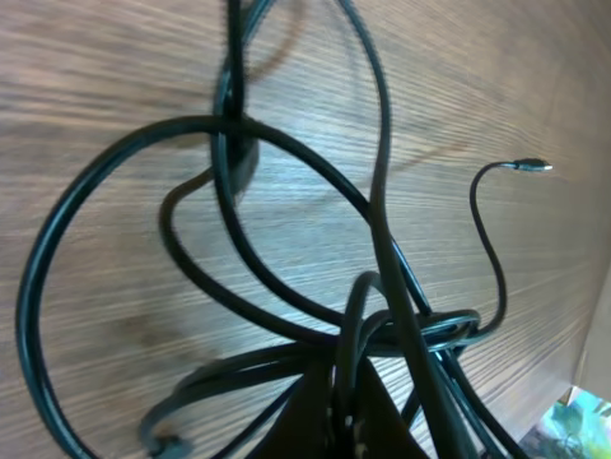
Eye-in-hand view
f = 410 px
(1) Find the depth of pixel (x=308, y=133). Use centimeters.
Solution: Roughly 18.8 centimetres.
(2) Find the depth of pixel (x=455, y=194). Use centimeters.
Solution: Roughly 28.4 centimetres.
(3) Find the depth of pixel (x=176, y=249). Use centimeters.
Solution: Roughly 16.1 centimetres.
